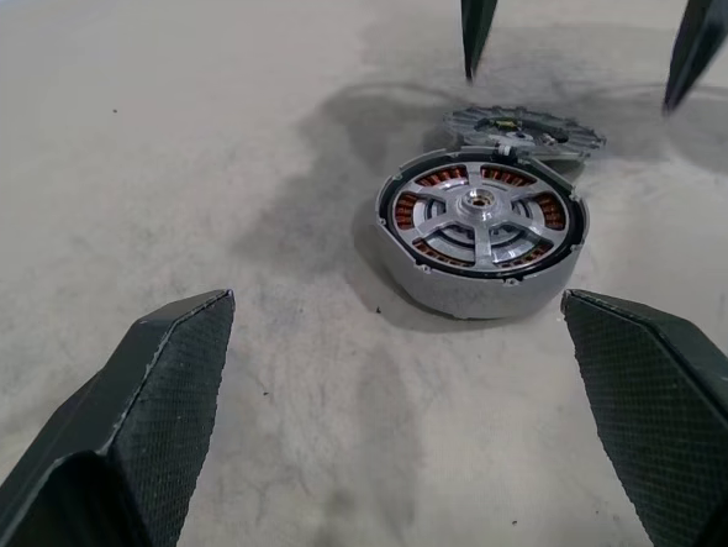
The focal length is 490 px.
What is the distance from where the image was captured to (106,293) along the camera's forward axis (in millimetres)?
227

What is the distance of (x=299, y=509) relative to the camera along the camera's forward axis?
157mm

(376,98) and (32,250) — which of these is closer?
(32,250)

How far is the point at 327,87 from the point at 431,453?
0.28 m

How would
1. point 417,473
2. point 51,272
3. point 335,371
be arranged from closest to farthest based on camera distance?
point 417,473 → point 335,371 → point 51,272

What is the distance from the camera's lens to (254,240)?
0.25 metres

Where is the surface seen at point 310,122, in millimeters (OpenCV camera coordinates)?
(-36, -102, 323)

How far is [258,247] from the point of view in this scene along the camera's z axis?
0.799 ft

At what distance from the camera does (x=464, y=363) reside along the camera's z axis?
0.19m

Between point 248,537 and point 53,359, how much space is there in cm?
11.8

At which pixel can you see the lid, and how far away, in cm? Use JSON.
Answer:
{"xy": [526, 130], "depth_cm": 26.6}

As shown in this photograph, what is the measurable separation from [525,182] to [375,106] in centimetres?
14.5

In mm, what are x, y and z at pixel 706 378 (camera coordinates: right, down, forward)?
(46, 14, 64)

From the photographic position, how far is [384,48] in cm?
39.8

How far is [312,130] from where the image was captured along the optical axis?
317 millimetres

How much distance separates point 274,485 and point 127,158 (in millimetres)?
239

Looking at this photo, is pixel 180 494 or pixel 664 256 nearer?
pixel 180 494

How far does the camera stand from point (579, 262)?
0.22 metres
